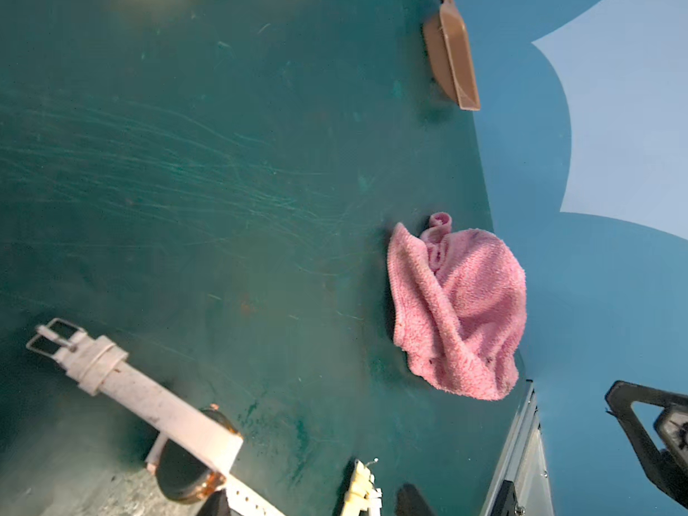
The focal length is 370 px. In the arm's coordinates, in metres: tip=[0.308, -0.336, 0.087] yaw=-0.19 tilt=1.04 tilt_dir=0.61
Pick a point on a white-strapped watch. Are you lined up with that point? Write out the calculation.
White-strapped watch: pixel (162, 409)
Spot straight below the gripper: (223, 467)
Offset right in the image ≈ -0.017 m
Offset up in the image ≈ 0.017 m
Image right, in the arm's axes = (cos(yaw), sin(yaw)) = (cos(-0.19), sin(-0.19)) = (0.982, -0.189)
Image up, in the arm's axes = (-sin(yaw), cos(yaw)) = (0.189, 0.982)
Move = offset right × image right + offset up × image up = -0.017 × (0.982, -0.189) + 0.017 × (0.189, 0.982) = (-0.013, 0.020) m
Goal = tip + move = (0.308, -0.336) + (-0.013, 0.020) = (0.295, -0.316) m
Distance to move = √((-0.013)² + 0.020²) = 0.024 m
Lined up (within 0.02 m)? 0.024 ≥ 0.02, so no
